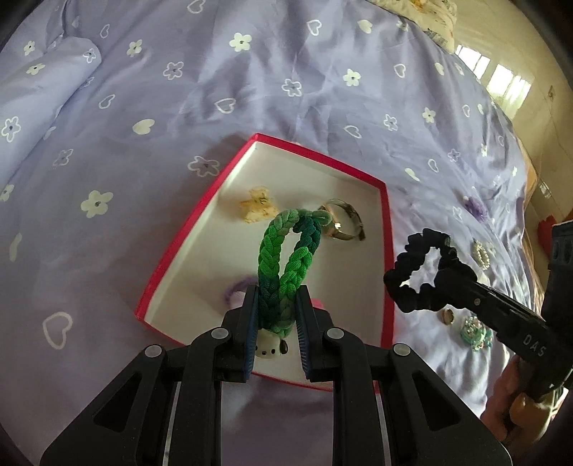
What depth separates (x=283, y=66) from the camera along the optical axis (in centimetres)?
33.8

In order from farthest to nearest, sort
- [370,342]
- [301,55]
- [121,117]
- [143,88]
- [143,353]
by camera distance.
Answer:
[301,55], [143,88], [121,117], [370,342], [143,353]

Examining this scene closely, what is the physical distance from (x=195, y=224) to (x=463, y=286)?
9.18 inches

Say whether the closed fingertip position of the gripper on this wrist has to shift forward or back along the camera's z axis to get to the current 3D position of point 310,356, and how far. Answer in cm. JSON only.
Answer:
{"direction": "back", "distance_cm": 6.0}

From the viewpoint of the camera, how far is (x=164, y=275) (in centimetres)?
17.0

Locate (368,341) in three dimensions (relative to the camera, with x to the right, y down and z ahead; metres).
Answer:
(0.090, 0.102, 0.185)

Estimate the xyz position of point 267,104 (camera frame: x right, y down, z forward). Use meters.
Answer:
(-0.016, -0.237, 0.347)

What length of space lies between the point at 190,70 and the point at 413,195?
0.472 meters

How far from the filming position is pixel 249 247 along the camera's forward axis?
221 mm

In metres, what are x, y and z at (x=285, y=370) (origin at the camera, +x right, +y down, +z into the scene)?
(0.007, 0.111, 0.159)

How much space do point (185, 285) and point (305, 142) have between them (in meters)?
0.287

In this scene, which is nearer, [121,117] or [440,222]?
[121,117]

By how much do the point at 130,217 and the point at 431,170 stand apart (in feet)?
1.906

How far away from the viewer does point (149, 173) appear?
23.4cm

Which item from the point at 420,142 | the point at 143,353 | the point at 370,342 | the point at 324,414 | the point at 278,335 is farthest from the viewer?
the point at 420,142

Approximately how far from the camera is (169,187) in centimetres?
23.1

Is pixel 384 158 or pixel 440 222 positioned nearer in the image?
pixel 440 222

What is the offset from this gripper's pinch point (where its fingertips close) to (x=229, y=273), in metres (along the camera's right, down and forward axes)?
(-0.044, 0.000, 0.069)

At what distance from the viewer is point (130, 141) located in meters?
0.251

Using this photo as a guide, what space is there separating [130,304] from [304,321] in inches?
6.05

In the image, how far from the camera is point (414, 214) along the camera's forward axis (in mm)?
313

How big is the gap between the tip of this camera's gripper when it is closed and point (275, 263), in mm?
22

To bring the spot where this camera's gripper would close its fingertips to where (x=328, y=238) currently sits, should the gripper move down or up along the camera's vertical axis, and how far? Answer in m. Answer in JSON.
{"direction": "up", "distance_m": 0.032}

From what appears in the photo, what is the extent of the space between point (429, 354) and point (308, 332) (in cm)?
21.0

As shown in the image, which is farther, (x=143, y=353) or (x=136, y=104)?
(x=136, y=104)

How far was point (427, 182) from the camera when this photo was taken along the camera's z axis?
374mm

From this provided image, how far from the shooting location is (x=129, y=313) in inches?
5.88
